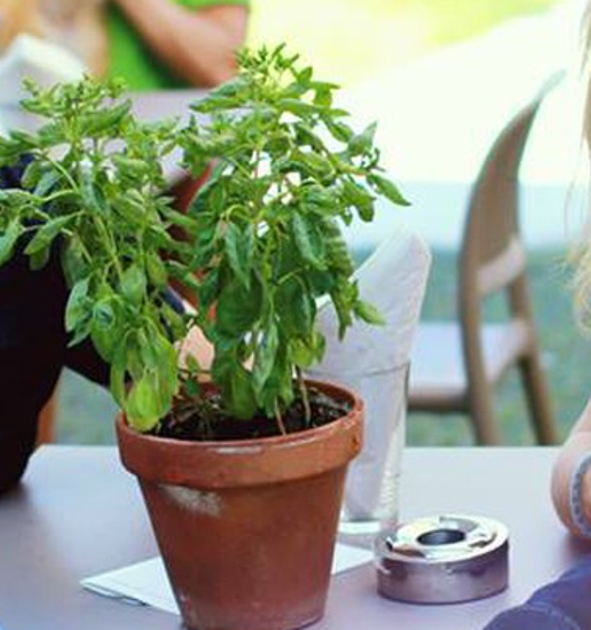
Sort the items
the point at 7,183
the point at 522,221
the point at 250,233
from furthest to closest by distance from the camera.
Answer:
1. the point at 522,221
2. the point at 7,183
3. the point at 250,233

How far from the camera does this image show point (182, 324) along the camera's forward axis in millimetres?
3561

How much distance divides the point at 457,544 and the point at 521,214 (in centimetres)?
784

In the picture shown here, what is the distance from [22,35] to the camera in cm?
764

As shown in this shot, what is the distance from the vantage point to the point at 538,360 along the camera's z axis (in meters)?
7.85

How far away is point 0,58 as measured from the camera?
760 cm

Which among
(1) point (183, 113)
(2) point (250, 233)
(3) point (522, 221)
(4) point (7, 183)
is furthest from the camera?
(3) point (522, 221)

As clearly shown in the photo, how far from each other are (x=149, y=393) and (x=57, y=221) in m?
0.21

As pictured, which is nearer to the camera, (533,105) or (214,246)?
(214,246)

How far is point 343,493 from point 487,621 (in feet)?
0.61

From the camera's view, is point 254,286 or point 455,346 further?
point 455,346

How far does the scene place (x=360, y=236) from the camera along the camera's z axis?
11.0m

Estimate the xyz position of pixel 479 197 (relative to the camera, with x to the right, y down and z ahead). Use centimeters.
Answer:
(34, -22, 734)

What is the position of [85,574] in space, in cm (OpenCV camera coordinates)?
(-21, 26, 394)

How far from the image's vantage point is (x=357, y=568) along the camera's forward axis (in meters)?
3.93

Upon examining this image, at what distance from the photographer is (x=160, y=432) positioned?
3617 mm

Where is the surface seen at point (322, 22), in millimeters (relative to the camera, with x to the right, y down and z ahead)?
(139, -1482, 19878)

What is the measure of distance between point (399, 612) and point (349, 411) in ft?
0.69

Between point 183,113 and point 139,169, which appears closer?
point 139,169

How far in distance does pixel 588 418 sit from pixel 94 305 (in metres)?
0.92

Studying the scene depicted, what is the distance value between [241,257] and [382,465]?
0.69 metres

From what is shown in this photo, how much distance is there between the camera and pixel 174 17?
7.83 meters

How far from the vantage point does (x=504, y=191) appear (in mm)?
7635
